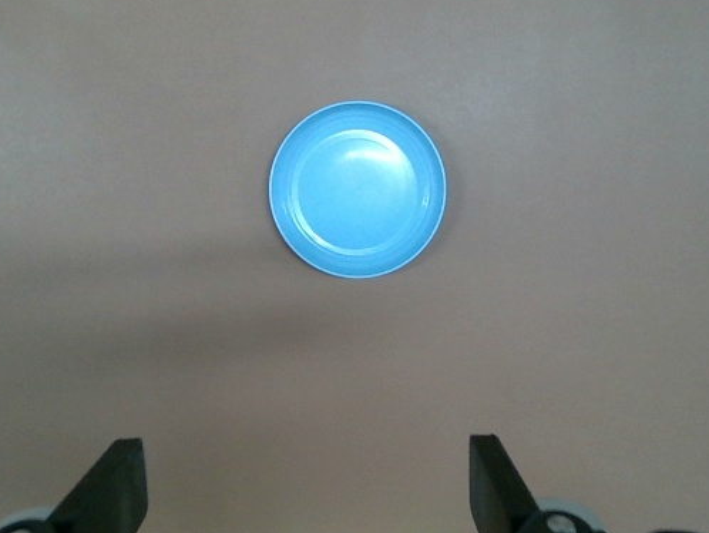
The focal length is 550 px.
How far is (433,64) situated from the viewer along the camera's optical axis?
23.96 inches

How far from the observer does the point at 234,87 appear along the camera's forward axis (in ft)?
2.023

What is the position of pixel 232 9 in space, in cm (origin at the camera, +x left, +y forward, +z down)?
(13.7, 60.1, -28.8)

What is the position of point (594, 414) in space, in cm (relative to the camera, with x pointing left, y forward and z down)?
(-29.2, 68.2, 17.9)

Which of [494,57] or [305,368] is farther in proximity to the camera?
[305,368]

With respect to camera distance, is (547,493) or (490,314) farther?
(547,493)

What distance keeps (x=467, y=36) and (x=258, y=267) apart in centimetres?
35.5

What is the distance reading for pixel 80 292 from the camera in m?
0.665

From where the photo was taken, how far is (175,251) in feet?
2.142

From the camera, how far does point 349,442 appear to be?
0.694 meters

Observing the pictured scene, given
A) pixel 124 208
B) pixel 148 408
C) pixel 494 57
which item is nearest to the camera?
pixel 494 57

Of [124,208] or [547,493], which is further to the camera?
[547,493]

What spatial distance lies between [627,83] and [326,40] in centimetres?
33.9

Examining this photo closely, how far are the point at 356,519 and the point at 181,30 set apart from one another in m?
0.631

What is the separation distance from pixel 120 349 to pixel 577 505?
603 millimetres

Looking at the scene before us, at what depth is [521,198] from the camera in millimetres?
634

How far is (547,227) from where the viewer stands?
0.640 meters

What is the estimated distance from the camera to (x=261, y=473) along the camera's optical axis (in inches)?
27.76

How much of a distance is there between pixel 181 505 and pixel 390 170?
0.503 meters

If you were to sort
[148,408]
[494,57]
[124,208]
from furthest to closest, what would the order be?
[148,408] > [124,208] > [494,57]

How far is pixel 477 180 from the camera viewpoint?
2.070 ft

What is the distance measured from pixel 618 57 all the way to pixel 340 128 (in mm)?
318

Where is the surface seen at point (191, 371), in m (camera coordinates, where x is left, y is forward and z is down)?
(0.201, 0.681, 0.129)
